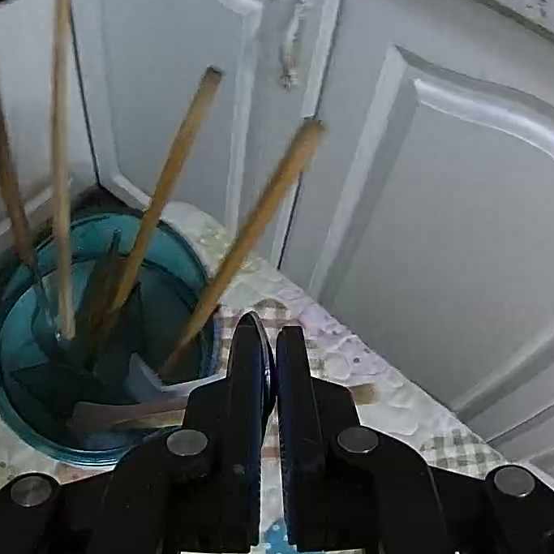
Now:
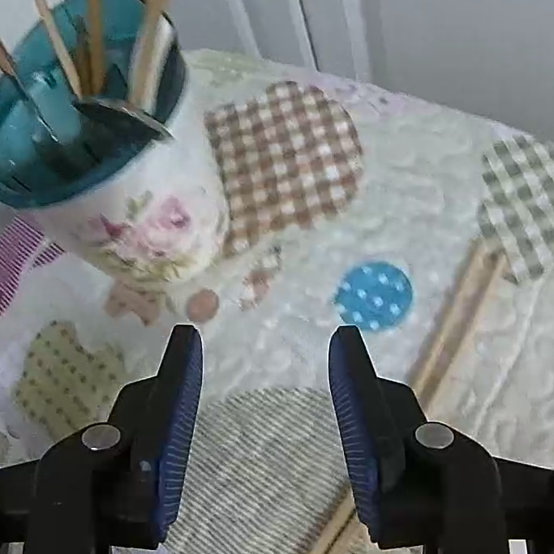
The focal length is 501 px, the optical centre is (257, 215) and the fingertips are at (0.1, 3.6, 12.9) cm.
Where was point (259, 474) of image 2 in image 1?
out of view
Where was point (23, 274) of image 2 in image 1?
out of view
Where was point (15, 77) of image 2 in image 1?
[32, 266]
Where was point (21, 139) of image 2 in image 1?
[24, 327]
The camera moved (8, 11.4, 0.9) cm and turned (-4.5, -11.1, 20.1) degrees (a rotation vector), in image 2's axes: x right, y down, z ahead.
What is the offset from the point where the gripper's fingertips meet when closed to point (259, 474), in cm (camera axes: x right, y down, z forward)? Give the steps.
Same point in image 1: out of view, so can't triangulate
Depth ≈ 22.2 cm
Right of the camera ≈ 0.1 cm
Down from the camera ≈ 12.7 cm
Offset = (right, down, depth) − fingertips = (0.1, 12.7, 22.2) − (0.1, 3.6, 12.9) = (0.0, 9.1, 9.3) cm
If I closed now, would that point be between the fingertips? no
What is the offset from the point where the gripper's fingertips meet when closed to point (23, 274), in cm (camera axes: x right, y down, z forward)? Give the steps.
Same point in image 1: out of view, so can't triangulate
Depth ≈ 33.3 cm
Right of the camera ≈ -17.0 cm
Down from the camera ≈ 4.3 cm
Offset = (right, down, depth) − fingertips = (-17.0, 4.3, 33.3) − (0.1, 3.6, 12.9) = (-17.1, 0.7, 20.4) cm
If I closed now, would that point be between the fingertips? no
